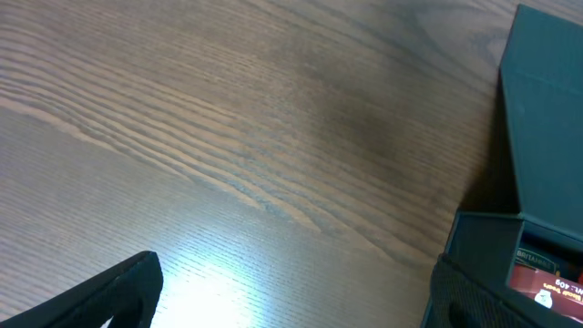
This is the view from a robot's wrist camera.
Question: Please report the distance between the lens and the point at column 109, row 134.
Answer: around 29.5 cm

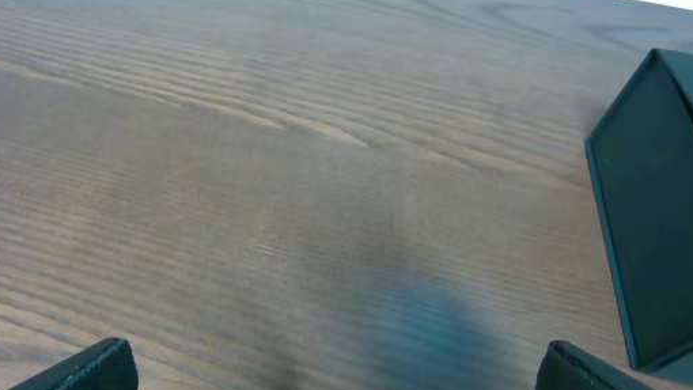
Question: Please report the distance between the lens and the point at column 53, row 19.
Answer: around 37.5 cm

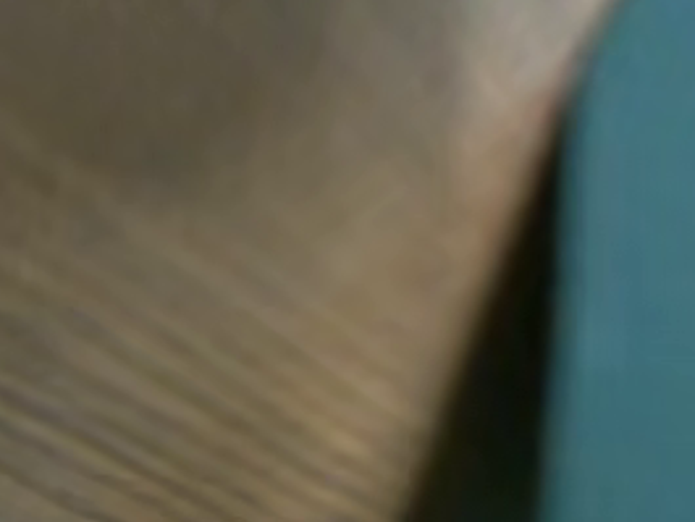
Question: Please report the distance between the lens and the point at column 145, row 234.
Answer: around 13.2 cm

